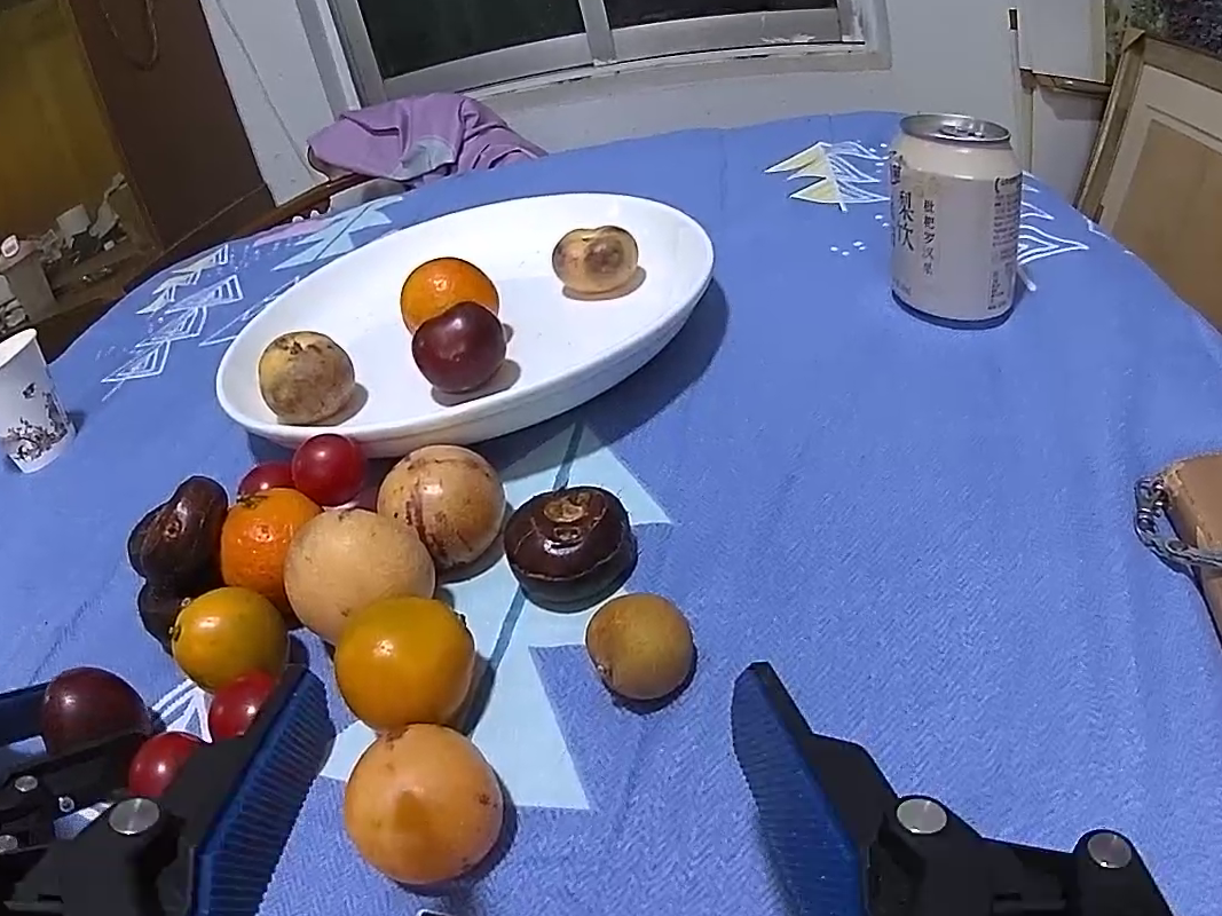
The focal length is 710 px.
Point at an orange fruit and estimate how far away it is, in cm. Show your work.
Position in the image: (442, 283)
Endpoints: (399, 301), (490, 280)
Apparent size = sqrt((490 - 399)**2 + (301 - 280)**2) = 93 px
Actual size ~ 4.4 cm
Distance from the camera = focal length * actual size / apparent size = 710 * 4.4 / 93 = 33.6 cm
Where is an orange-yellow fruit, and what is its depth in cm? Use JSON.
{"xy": [423, 800], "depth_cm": 14.4}
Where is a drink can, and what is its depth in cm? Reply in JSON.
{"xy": [958, 186], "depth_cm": 23.7}
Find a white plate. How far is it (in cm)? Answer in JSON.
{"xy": [505, 242], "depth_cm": 43.0}
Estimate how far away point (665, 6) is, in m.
1.19
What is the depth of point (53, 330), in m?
1.13
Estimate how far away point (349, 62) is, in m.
1.36
